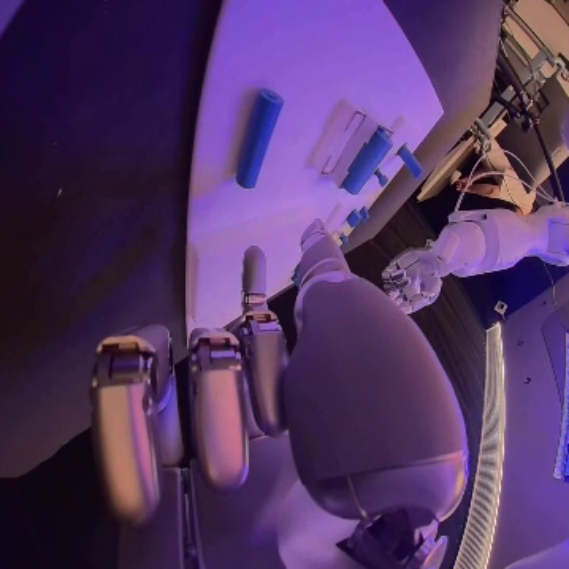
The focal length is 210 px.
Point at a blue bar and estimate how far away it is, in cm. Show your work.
Position in the image: (259, 138)
Edges: (240, 186), (272, 92)
Size in pixels = √((272 − 240)² + (186 − 92)²) = 99 px
True size ≈ 4.9 cm
Distance from the camera = focal length × true size ÷ size in pixels = 210 × 4.9 ÷ 99 = 10.4 cm
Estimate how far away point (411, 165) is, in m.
0.247
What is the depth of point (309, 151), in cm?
16.0
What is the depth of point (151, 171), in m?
0.089
